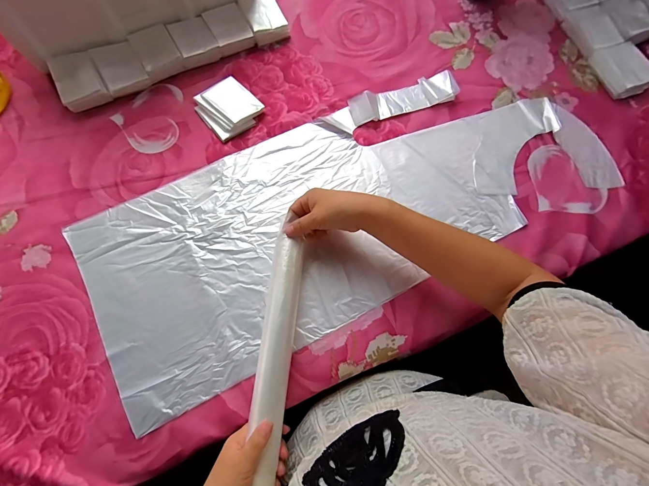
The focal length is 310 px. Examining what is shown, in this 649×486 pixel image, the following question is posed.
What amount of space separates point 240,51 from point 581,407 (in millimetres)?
652

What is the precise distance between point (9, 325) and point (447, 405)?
1.805ft

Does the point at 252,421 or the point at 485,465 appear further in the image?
the point at 252,421

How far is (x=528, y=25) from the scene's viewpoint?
56.7 cm

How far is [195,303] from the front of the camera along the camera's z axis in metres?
0.427

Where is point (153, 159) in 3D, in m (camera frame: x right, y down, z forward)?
(-0.269, -0.131, 0.489)

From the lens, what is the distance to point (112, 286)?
1.409 feet

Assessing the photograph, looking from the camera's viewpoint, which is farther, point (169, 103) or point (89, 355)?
point (169, 103)

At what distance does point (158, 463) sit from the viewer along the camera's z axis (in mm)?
380

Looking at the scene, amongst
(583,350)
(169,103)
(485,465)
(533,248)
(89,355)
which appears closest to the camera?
(485,465)

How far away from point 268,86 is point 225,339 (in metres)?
0.413

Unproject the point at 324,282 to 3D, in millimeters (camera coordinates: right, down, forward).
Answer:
(0, 56, 440)

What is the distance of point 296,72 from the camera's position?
536 mm

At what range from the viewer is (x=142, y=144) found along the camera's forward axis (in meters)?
0.494

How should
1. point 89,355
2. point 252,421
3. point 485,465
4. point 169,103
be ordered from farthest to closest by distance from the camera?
point 169,103
point 89,355
point 252,421
point 485,465

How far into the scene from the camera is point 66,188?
47.1cm

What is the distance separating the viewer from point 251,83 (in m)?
0.529

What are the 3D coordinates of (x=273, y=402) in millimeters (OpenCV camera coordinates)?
(-60, 190, 369)

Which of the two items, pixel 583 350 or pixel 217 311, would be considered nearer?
pixel 583 350

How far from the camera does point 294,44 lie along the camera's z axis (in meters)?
0.555

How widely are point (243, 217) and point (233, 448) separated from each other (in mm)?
295

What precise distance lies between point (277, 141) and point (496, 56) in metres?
0.415

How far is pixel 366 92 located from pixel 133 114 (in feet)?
1.255
